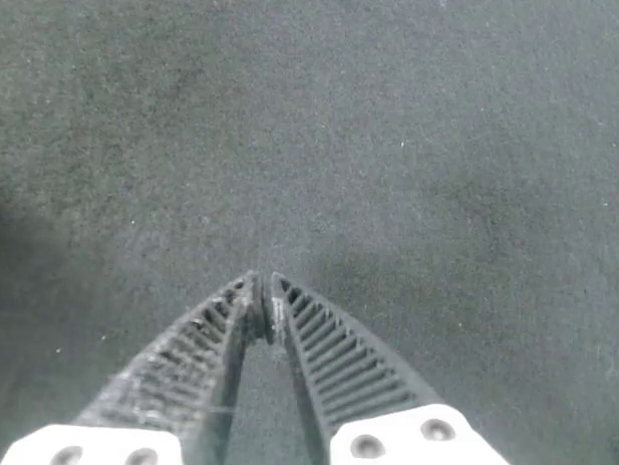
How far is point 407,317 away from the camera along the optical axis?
18.0 centimetres

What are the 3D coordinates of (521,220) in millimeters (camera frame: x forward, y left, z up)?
(200, -92, 5)

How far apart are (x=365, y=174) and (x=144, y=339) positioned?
0.11m

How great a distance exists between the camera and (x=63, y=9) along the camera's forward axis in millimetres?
195

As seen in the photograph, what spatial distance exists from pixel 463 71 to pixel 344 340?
0.17 meters

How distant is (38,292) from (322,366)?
0.12m

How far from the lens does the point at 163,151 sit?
7.25 inches

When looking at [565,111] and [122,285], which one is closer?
[122,285]

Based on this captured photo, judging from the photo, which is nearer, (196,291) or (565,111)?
(196,291)

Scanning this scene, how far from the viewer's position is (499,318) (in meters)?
0.19

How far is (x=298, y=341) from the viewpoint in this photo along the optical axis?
4.10 inches

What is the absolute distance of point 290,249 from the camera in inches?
7.12

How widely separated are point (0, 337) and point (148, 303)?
50mm

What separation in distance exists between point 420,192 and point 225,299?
0.11 metres

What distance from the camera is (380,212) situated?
192mm

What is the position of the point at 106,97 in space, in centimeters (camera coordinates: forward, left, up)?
(18.7, 8.4, 5.6)

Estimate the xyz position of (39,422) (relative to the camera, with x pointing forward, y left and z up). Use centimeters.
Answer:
(15.0, 8.9, -6.3)

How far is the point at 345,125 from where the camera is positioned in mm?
200

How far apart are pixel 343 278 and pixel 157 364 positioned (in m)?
0.10

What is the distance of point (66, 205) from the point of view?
0.17 m
